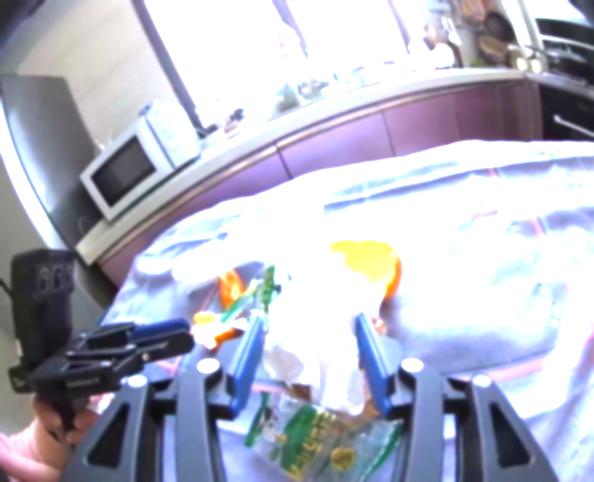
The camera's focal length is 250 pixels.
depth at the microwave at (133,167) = 715mm
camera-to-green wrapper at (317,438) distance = 87mm
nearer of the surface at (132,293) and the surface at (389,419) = The surface at (389,419)
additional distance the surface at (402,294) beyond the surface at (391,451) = 80mm
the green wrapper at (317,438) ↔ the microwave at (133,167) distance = 941mm
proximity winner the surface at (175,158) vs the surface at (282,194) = The surface at (282,194)
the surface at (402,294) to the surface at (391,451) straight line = 105mm
